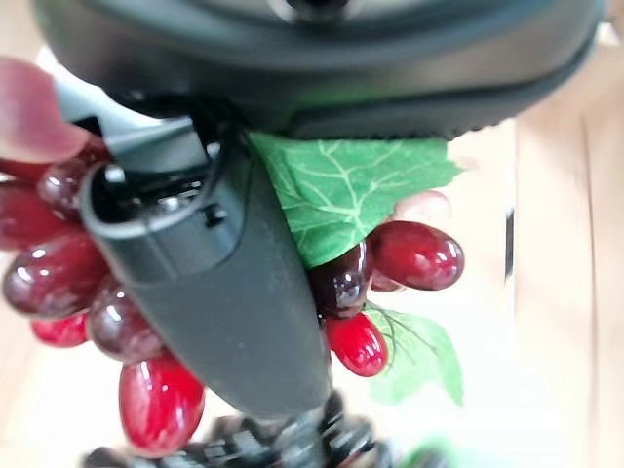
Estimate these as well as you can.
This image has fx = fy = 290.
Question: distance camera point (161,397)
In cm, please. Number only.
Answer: 8.4

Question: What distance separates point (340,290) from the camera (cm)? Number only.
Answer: 8.3

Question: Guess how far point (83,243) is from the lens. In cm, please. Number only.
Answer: 8.0

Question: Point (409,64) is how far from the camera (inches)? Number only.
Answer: 1.7

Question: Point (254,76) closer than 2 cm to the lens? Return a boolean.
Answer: False

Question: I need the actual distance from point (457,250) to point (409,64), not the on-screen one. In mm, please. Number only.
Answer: 62

